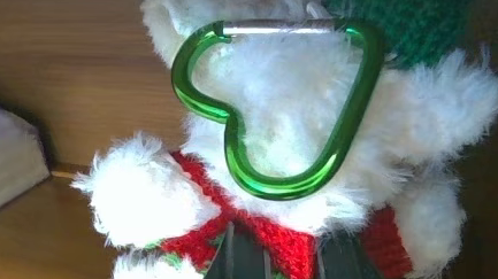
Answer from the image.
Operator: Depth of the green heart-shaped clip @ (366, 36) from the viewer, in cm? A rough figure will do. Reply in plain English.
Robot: The green heart-shaped clip @ (366, 36) sits about 8 cm away.
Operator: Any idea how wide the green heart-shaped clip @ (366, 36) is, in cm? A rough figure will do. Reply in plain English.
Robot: That'd be about 4 cm.
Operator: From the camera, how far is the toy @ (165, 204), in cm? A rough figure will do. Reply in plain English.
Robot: The depth is 10 cm.
